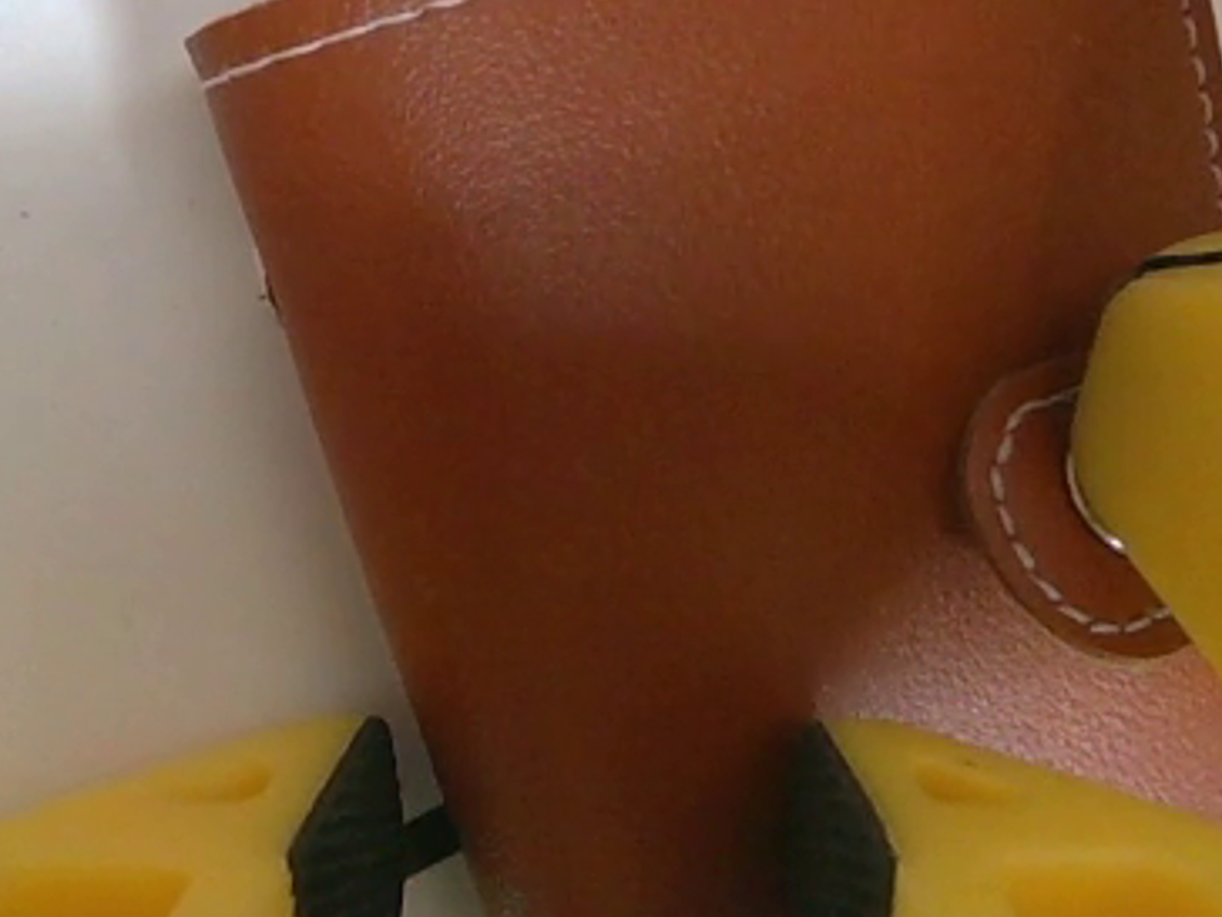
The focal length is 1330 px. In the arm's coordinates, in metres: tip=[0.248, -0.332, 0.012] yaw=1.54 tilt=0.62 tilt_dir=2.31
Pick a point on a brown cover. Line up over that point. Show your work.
Brown cover: pixel (673, 196)
Spot straight below the gripper: (594, 773)
Error right in the picture ≈ 0.000 m
Error up in the picture ≈ 0.040 m
Picture right, in the arm's axes = (cos(yaw), sin(yaw)) = (cos(1.54), sin(1.54)) = (0.031, 1.000)
Picture up, in the arm's axes = (-sin(yaw), cos(yaw)) = (-1.000, 0.031)
Move = error right * picture right + error up * picture up = 0.000 * (0.031, 1.000) + 0.040 * (-1.000, 0.031) = (-0.040, 0.001) m
New position = tip + move = (0.248, -0.332) + (-0.040, 0.001) = (0.208, -0.331) m
Distance to move = sqrt((-0.040)^2 + 0.001^2) = 0.040 m
Already lined up (within 0.02 m)? 0.040 >= 0.02, so no
